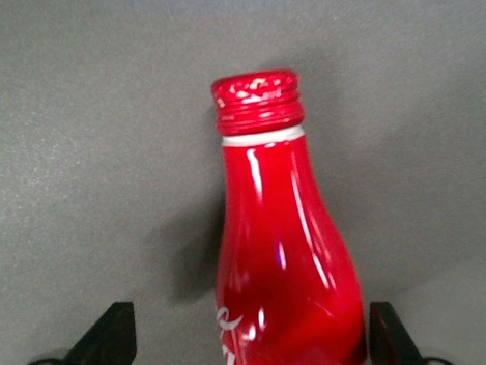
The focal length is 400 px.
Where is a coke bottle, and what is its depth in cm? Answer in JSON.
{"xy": [287, 290], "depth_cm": 12.3}
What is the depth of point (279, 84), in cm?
12.2
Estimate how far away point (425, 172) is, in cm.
16.2
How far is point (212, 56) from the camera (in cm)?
14.7
